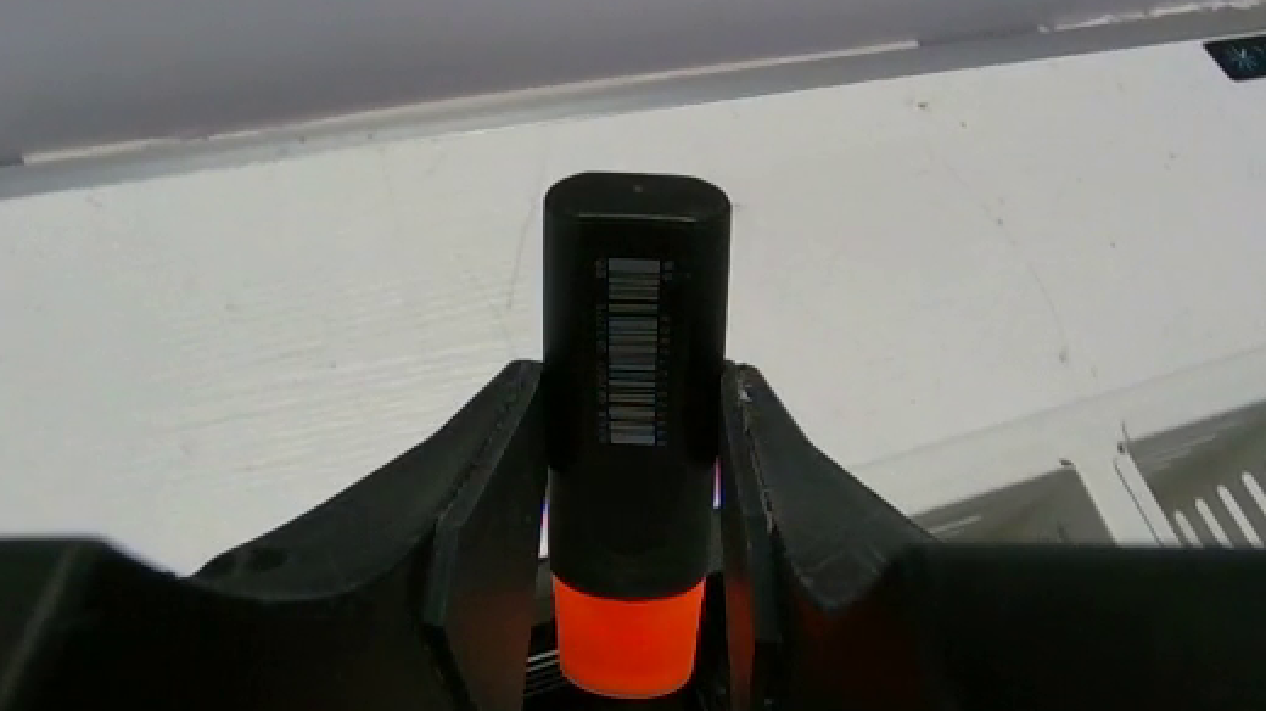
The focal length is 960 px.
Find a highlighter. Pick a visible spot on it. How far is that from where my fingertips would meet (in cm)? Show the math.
Where the fingertips would meet: at (633, 387), depth: about 14.9 cm
Highlighter: at (634, 244), depth: about 12.8 cm
Forward = object depth - fingertip depth = 12.8 - 14.9 = -2.1 cm
Right of the fingertips: about 0.1 cm
Down from the fingertips: about -2.1 cm
Straight-line distance = sqrt(forward^2 + right^2 + down^2) = sqrt((-2.1)^2 + 0.1^2 + (-2.1)^2) = 3.0 cm
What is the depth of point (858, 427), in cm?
40.3
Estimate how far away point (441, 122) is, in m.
0.465
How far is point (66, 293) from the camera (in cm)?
38.5
